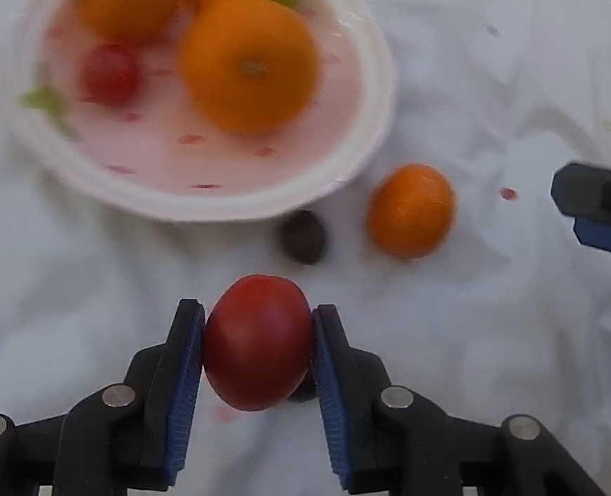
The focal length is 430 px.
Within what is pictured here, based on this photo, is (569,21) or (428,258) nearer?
(428,258)

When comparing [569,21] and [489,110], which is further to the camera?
[569,21]

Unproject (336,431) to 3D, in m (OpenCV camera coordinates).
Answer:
(0.007, 0.038, 0.083)

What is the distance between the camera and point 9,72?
0.147 metres

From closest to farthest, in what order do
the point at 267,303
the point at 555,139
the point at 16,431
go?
the point at 16,431 → the point at 267,303 → the point at 555,139

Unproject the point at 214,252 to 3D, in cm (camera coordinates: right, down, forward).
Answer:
(-3.9, 0.2, 18.1)

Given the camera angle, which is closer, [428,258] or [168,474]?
[168,474]

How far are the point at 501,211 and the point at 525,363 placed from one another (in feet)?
0.287

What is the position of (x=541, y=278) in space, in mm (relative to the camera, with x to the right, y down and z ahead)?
(135, 20, 219)

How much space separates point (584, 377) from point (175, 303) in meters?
0.231

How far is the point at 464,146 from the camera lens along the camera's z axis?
237mm

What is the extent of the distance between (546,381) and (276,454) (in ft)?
0.465

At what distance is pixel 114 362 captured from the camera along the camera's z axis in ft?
0.498

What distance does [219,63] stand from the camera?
15.7cm

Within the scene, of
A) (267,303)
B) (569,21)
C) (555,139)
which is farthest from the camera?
(569,21)

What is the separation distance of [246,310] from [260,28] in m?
0.113

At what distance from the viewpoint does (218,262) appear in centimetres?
18.1

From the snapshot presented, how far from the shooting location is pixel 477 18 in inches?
10.65

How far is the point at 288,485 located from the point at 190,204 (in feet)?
0.392

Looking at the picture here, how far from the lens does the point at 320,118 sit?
210 millimetres

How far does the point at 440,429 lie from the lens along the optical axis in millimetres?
75

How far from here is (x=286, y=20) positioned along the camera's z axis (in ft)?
0.538

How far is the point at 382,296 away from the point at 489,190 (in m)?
0.097
